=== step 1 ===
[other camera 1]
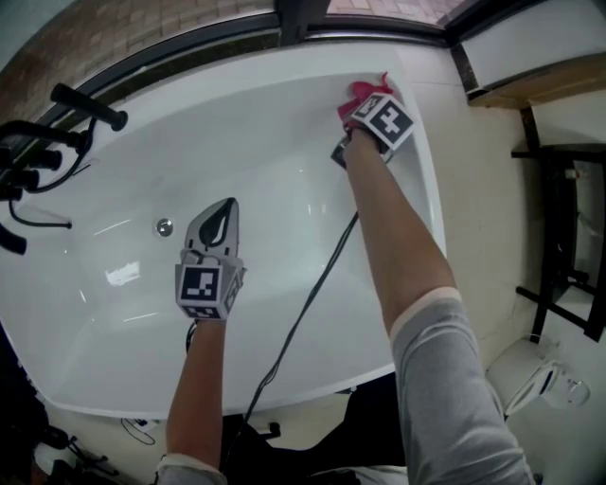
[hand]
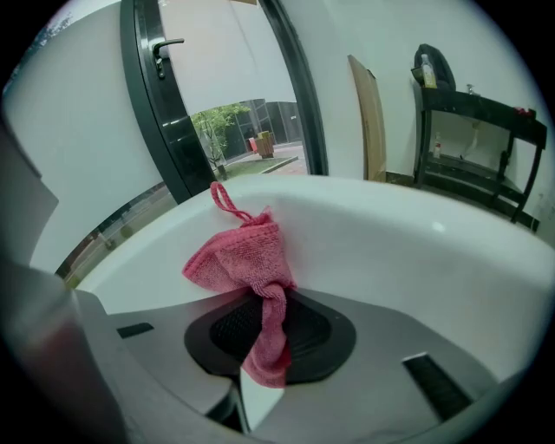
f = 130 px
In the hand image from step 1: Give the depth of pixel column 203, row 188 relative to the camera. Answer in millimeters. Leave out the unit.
456
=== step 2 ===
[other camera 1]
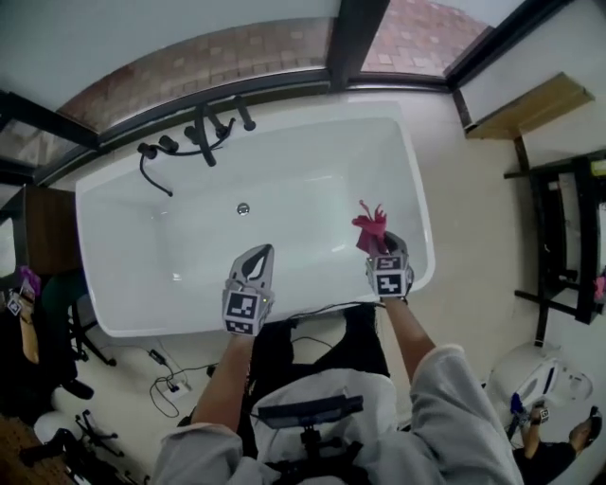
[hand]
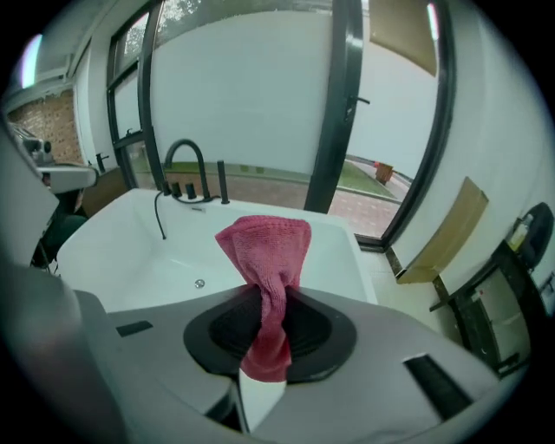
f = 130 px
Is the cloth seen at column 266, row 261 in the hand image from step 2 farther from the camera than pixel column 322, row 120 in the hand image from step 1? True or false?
false
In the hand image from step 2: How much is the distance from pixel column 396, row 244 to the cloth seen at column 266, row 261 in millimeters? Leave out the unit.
1360
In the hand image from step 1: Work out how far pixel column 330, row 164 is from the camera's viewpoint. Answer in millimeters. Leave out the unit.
793
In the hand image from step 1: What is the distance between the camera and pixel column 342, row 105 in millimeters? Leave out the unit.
517
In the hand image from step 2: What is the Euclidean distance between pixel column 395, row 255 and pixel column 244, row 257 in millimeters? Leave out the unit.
1368
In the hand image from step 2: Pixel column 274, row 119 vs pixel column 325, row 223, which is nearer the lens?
pixel column 325, row 223
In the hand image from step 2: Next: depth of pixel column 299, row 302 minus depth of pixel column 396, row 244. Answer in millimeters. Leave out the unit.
-837
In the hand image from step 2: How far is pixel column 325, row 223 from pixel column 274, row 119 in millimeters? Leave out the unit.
695
